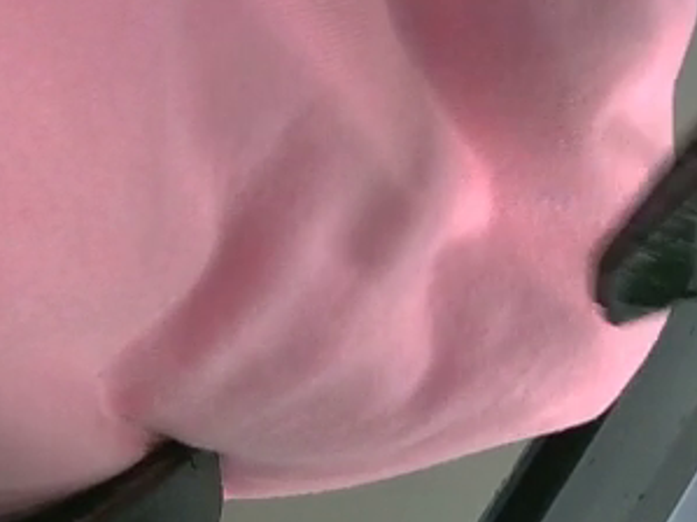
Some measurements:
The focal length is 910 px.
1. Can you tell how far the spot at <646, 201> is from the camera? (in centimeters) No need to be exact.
10 cm.
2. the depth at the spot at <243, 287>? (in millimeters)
126 mm.
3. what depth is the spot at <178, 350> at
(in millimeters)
125 mm.
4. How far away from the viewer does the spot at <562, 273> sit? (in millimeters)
150 mm.
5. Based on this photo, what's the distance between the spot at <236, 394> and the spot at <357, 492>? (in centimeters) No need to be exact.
9 cm.
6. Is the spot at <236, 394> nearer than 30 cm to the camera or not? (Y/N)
Y.
